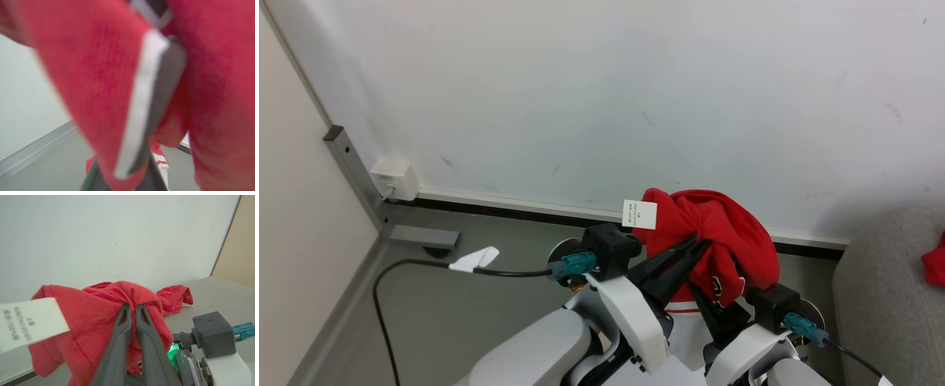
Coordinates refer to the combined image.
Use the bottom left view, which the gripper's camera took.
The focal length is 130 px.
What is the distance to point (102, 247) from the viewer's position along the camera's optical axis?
0.568m

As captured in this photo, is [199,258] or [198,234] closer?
[198,234]

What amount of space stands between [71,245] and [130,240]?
11.18 inches

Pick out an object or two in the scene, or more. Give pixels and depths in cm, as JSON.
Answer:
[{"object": "grey woven sofa seat", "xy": [225, 296], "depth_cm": 73.6}]

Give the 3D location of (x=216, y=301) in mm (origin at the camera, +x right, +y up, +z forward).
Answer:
(473, -56, 667)

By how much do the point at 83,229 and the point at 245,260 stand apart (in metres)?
1.483

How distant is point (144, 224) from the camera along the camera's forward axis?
2.165ft

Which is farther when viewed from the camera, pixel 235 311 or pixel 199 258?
pixel 199 258

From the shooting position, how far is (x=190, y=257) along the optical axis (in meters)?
1.065

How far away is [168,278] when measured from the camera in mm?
995

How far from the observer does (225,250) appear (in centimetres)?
129.3

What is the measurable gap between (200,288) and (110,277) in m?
0.569

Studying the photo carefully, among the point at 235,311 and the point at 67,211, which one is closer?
the point at 67,211

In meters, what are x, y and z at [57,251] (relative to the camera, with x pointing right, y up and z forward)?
(-0.250, 0.138, 0.466)

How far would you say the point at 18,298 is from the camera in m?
0.439

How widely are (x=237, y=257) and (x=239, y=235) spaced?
0.649ft

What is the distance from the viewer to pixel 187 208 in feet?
2.633

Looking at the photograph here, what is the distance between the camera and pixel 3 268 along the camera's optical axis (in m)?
0.387
